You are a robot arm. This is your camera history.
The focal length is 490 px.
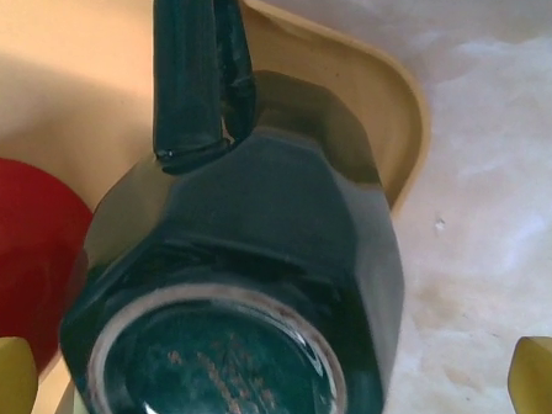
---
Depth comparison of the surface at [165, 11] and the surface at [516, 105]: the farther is the surface at [516, 105].
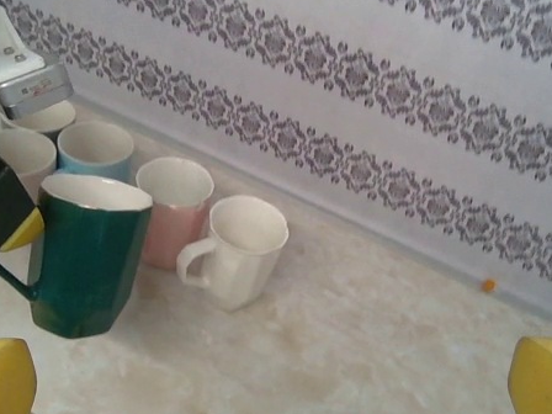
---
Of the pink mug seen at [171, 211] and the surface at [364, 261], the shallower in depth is the pink mug seen at [171, 211].
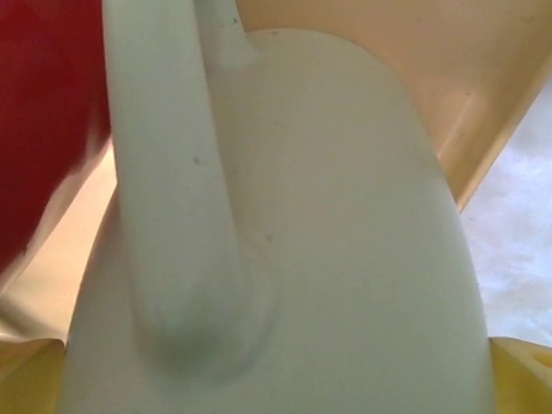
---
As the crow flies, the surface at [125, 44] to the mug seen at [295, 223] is 0.032 m.
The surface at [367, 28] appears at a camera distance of 0.123 m.
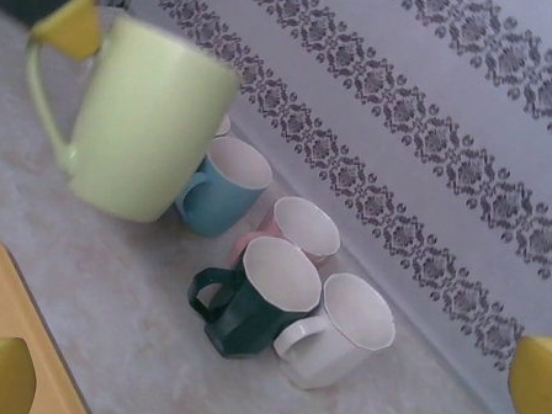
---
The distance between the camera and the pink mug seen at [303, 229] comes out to 0.545 m.
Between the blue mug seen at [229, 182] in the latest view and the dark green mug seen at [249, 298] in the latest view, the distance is 0.142 m.
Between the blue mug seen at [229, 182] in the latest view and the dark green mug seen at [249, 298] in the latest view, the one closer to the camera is the dark green mug.
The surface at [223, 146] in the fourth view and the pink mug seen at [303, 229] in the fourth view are 0.136 m apart.
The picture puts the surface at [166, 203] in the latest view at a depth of 0.294 m.
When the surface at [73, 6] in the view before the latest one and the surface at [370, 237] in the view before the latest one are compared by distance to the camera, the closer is the surface at [370, 237] in the view before the latest one.
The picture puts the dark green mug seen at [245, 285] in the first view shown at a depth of 0.079 m.
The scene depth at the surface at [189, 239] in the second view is 0.529 m.
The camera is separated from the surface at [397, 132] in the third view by 0.090 m.
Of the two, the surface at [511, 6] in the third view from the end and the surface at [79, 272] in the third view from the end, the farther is the surface at [511, 6] in the third view from the end.
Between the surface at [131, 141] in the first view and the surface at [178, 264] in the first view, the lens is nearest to the surface at [178, 264] in the first view.
